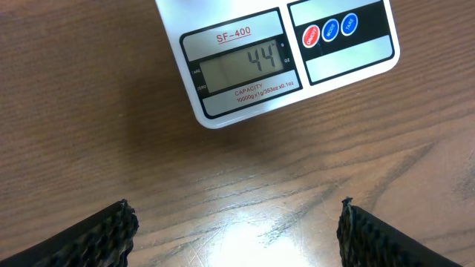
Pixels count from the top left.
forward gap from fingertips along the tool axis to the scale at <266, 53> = 0.091 metres
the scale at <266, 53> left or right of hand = right
